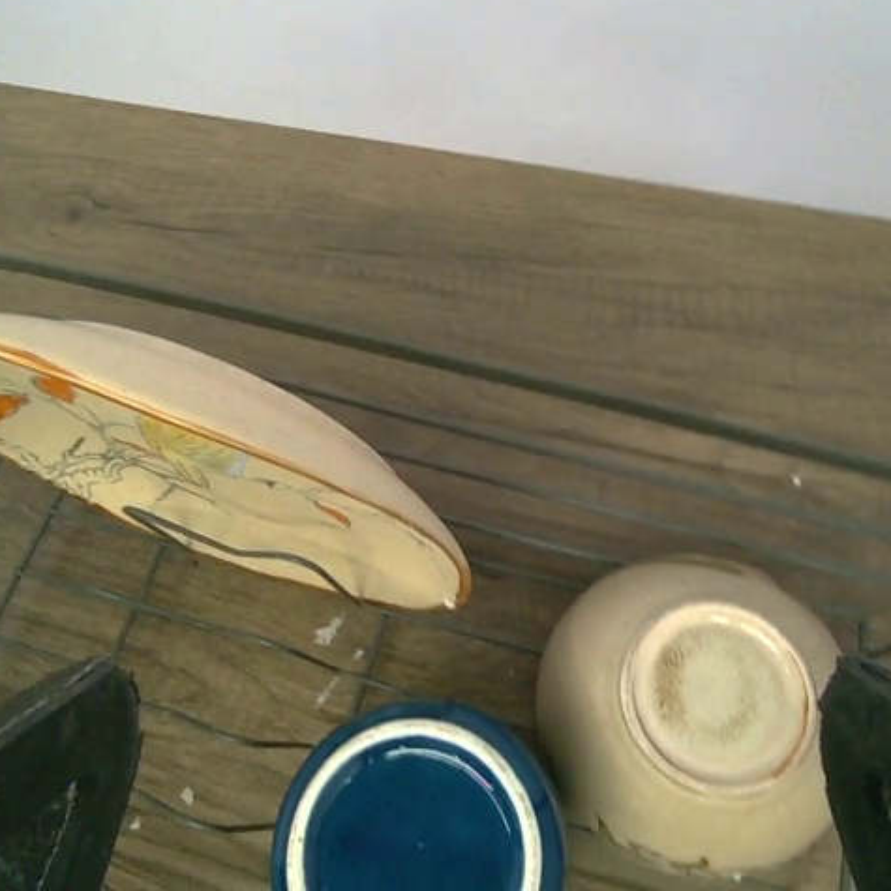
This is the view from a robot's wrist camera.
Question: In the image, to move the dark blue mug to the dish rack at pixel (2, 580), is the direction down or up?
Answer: up

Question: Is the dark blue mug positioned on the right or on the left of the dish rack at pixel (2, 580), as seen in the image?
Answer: right

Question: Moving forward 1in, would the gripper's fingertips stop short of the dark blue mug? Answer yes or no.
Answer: yes

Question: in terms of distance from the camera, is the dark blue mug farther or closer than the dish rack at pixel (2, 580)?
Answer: closer

